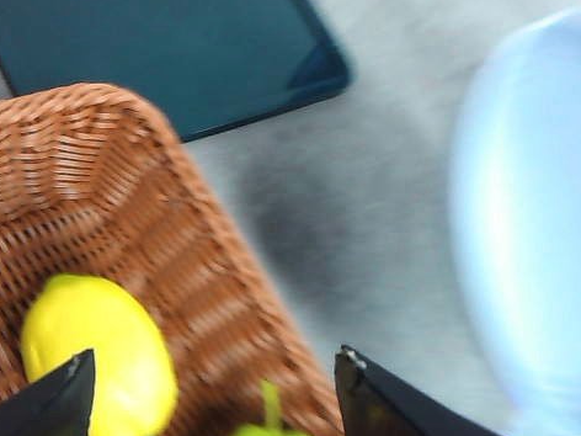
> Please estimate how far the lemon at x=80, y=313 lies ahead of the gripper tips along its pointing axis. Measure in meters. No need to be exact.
0.09 m
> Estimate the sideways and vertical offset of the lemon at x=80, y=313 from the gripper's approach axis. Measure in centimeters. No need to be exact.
6 cm to the left / 3 cm down
